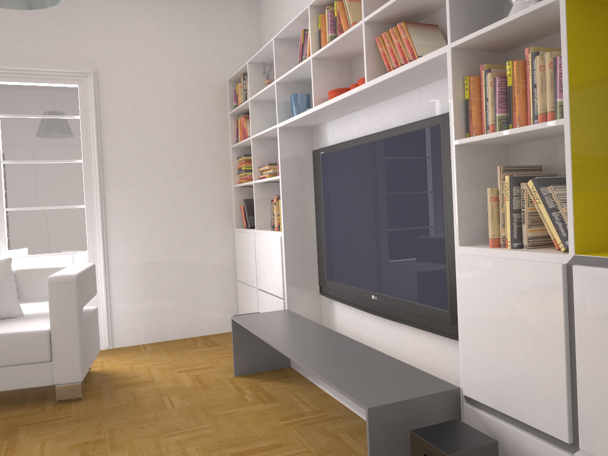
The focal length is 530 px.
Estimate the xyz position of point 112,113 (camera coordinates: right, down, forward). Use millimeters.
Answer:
(-1733, -935, 4765)

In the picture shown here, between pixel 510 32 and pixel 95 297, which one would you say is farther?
pixel 95 297

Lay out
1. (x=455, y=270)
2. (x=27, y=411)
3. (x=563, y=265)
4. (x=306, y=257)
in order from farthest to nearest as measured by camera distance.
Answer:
(x=306, y=257)
(x=27, y=411)
(x=455, y=270)
(x=563, y=265)

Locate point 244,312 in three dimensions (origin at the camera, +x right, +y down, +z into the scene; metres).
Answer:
(-0.57, 0.91, 5.02)

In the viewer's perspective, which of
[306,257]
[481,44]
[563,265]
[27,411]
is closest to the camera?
[563,265]

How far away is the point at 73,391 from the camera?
11.3 feet

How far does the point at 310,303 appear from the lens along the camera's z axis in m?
4.05

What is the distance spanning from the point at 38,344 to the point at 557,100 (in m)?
3.24

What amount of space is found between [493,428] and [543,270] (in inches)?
26.5

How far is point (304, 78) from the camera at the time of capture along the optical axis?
12.7ft

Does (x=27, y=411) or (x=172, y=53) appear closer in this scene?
(x=27, y=411)

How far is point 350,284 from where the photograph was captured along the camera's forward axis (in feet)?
11.3

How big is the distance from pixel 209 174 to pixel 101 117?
109 centimetres

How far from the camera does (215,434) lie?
9.31 ft

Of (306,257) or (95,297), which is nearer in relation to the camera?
(306,257)

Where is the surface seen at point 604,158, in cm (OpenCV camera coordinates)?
(96, -19, 168)

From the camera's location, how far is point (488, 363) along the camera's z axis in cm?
197

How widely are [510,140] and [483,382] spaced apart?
0.93m

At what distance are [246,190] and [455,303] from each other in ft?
10.3

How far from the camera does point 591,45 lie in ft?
5.42

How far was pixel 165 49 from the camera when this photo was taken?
4947 millimetres

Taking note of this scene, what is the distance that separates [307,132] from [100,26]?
7.36 ft

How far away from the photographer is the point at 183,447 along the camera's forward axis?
2.70 meters
